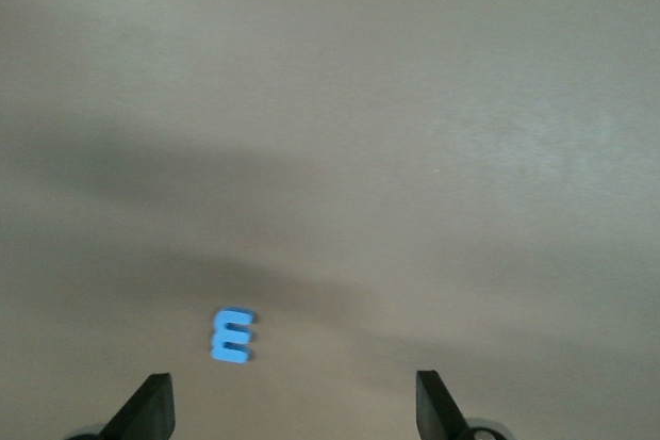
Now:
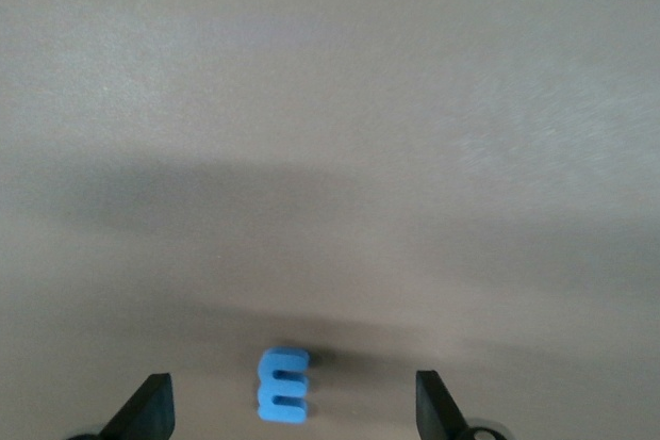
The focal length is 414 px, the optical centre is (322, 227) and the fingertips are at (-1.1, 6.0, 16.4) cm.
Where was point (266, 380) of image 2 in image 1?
[220, 330]
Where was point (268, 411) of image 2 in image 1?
[219, 353]
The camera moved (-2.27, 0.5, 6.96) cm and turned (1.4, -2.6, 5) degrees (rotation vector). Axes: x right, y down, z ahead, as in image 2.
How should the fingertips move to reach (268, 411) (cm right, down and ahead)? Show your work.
In image 1: (219, 353)
Lens distortion: small
With the camera's turn undone = (219, 353) rotated by (-1.4, 2.6, -5) degrees = (250, 371)
Shift in y = 371 - 411 = -40 px
Pixels from centre = 371 - 227 = 144 px
Depth = (focal length · move down - pixels from centre · move ahead) / shift = (414 · 0.5 - 144 · 6.96) / (-40) = (207 - 1002.24) / (-40) = -795.24 / (-40) = 19.9 cm
Right of the camera = (x - centre x) · depth / focal length = (268 - 322) · 19.9 / 414 = -2.6 cm
Down from the camera = (y - centre y) · depth / focal length = (411 - 227) · 19.9 / 414 = 8.8 cm
Offset = (right, down, depth) - fingertips = (-2.6, 8.8, 19.9) - (-1.1, 6.0, 16.4) = (-1.5, 2.8, 3.5) cm
Between the fingers? no
